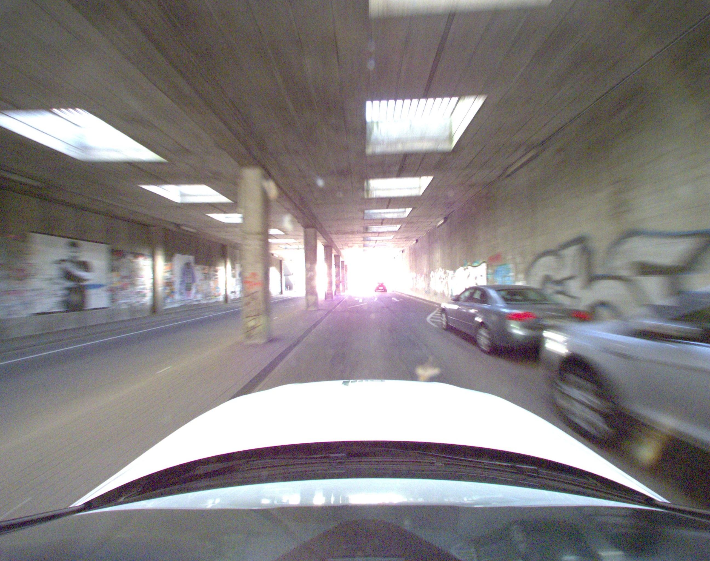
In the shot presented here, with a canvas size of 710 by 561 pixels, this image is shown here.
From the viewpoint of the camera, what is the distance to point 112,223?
37.8ft

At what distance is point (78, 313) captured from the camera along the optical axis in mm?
9993

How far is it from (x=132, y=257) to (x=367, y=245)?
58.7 ft

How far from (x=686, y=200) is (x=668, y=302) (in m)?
3.44

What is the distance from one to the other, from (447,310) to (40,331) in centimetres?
1322

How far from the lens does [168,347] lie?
21.7ft

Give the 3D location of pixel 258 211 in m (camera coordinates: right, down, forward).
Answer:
(-2.41, -1.58, 6.34)

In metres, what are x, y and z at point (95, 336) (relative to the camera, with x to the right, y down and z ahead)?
(-8.66, 1.86, 8.69)

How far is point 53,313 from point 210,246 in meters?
10.2

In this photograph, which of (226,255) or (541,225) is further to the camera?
(226,255)

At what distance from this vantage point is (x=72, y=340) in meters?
8.23

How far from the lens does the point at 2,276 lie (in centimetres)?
793

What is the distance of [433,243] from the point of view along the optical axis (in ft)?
58.3

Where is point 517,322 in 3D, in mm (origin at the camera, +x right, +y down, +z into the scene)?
(2856, 775, 4811)

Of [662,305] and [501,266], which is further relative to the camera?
[501,266]

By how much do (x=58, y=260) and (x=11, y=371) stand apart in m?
6.21

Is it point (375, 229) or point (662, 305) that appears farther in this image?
point (375, 229)

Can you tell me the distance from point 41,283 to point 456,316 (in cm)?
1334

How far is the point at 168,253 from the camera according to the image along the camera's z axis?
1472 cm

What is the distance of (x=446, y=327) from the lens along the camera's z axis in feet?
26.5

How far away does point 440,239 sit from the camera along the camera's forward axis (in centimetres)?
1631

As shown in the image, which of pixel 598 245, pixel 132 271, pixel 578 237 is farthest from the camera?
pixel 132 271

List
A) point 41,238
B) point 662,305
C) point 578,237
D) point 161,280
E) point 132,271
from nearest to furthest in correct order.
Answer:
point 662,305
point 578,237
point 41,238
point 132,271
point 161,280
